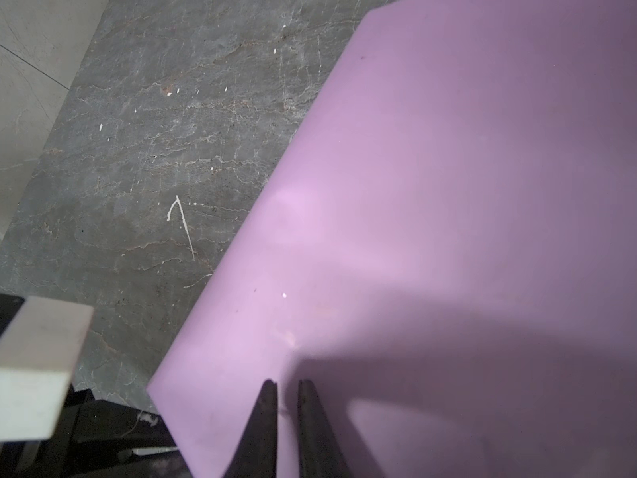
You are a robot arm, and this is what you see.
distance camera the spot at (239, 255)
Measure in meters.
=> I'd estimate 0.113 m.
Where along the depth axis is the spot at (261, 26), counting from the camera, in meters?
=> I'd say 0.258 m.
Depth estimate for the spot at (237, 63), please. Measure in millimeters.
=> About 260 mm from the camera.
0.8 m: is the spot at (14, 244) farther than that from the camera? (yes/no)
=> no
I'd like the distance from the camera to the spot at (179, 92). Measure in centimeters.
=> I'd say 28.4 cm.
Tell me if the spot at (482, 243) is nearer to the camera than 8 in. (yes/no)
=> yes
